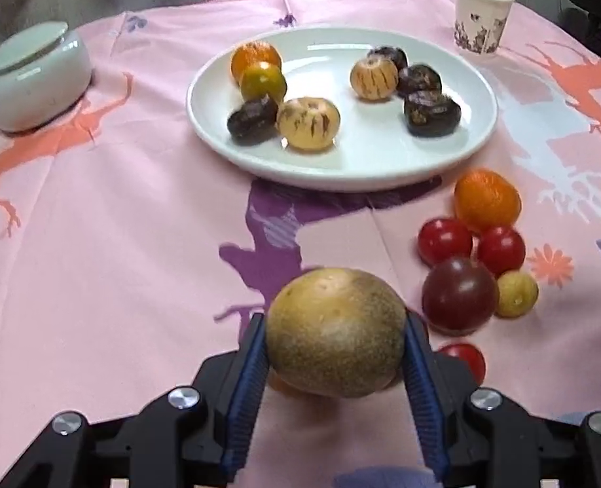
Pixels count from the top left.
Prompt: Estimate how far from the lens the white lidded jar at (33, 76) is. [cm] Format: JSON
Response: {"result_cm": 31.0}

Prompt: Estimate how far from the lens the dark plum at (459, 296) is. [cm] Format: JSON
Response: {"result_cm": 18.1}

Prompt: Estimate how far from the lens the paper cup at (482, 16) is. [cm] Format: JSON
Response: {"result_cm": 34.8}

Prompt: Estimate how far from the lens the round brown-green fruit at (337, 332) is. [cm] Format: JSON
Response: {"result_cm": 10.0}

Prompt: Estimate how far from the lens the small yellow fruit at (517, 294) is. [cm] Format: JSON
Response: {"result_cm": 18.9}

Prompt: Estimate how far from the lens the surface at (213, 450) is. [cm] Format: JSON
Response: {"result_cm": 7.1}

